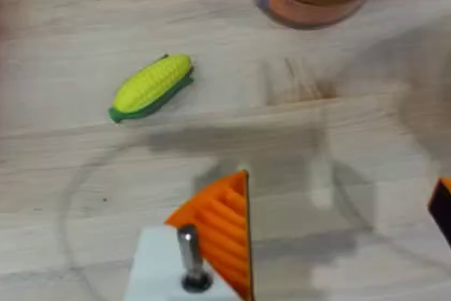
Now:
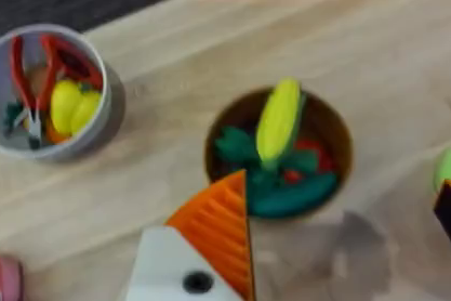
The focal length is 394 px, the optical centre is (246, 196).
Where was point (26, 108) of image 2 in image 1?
out of view
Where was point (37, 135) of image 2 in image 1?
out of view
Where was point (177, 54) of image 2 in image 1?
out of view
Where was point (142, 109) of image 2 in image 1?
out of view
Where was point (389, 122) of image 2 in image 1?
out of view
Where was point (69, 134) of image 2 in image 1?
out of view
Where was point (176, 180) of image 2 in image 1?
out of view
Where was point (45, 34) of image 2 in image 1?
out of view
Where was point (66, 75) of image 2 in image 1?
out of view
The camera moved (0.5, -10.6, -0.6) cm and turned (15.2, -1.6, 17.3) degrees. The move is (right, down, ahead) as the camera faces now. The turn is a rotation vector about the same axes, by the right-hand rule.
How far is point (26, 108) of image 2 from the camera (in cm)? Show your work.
In image 1: out of view, so can't triangulate
Depth by eye ≈ 47.9 cm
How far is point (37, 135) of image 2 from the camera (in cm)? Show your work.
In image 1: out of view, so can't triangulate
Depth by eye ≈ 47.2 cm
